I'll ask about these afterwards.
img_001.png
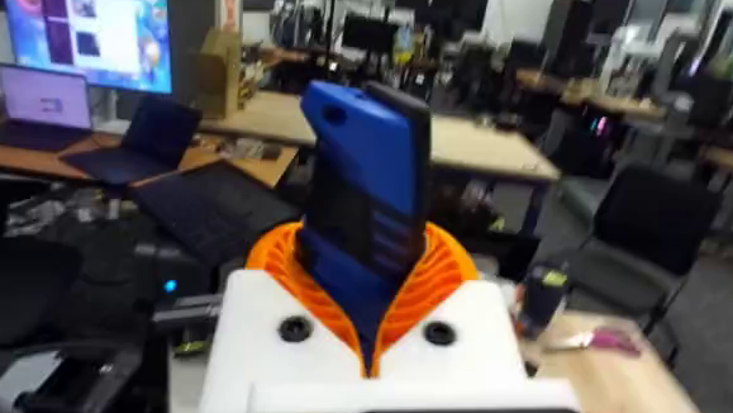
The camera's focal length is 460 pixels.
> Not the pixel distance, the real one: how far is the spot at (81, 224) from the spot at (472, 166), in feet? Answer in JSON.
{"result_ft": 7.3}
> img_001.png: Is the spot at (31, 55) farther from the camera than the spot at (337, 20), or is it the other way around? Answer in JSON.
{"result": "spot at (337, 20)"}
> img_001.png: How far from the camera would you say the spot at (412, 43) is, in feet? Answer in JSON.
{"result_ft": 16.2}
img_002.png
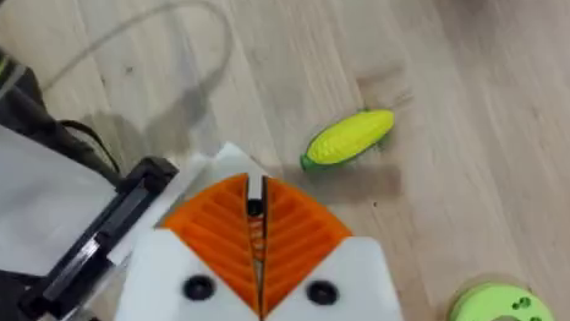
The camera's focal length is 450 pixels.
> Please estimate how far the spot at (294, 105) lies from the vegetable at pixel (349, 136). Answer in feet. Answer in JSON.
{"result_ft": 0.2}
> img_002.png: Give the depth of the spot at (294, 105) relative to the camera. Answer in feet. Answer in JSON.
{"result_ft": 1.4}
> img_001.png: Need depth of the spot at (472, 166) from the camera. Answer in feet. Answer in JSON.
{"result_ft": 7.3}
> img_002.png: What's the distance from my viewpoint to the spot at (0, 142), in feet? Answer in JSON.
{"result_ft": 0.5}
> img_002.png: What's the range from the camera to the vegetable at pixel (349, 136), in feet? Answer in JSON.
{"result_ft": 1.3}
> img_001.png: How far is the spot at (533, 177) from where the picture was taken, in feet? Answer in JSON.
{"result_ft": 7.3}
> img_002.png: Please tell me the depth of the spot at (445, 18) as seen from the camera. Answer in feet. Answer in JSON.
{"result_ft": 1.4}
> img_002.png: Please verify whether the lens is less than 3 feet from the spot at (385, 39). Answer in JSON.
{"result": true}
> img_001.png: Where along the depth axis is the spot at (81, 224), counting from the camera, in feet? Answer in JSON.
{"result_ft": 8.7}
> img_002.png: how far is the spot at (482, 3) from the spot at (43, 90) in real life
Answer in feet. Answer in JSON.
{"result_ft": 1.4}
